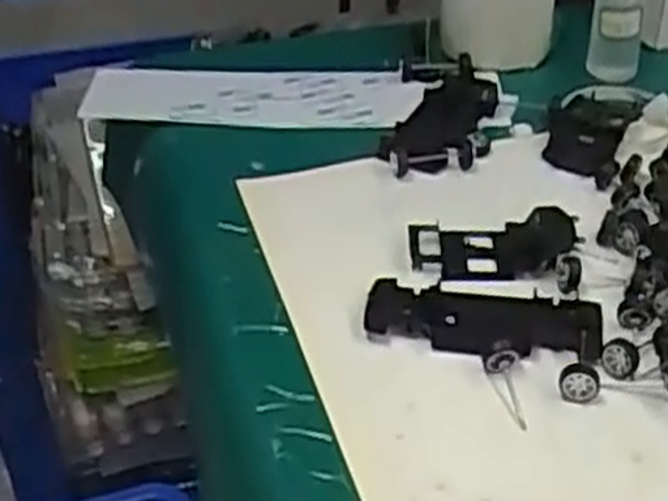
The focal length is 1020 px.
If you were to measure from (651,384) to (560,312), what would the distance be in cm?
6.4

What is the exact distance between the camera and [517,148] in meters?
0.689

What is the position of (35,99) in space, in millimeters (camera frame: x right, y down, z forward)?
(-345, -176, 1237)

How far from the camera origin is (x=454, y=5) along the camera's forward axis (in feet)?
2.376

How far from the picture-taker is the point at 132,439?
1064mm

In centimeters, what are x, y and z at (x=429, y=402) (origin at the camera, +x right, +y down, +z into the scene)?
(4.7, 7.4, 49.3)

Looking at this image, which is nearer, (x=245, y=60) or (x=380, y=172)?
(x=380, y=172)

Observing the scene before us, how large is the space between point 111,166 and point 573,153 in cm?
34.1

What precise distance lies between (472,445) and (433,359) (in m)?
0.061

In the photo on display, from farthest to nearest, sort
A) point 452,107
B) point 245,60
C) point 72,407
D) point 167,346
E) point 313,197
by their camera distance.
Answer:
point 72,407 → point 167,346 → point 245,60 → point 452,107 → point 313,197

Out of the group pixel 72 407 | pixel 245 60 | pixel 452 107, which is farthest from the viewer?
pixel 72 407

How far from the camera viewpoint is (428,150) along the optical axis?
2.182 ft

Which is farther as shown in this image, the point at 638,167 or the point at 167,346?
the point at 167,346

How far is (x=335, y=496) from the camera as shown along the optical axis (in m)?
0.461

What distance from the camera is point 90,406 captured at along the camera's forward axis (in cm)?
104.5

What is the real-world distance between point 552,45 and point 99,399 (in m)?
0.566

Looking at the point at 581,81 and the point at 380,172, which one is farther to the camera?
the point at 581,81

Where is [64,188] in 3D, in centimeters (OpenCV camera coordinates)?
(-27.6, -6.4, 108.8)

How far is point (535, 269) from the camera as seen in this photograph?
564 millimetres

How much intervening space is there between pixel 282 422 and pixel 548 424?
0.420 feet

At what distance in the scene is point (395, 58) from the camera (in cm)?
75.3

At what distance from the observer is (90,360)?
3.272ft
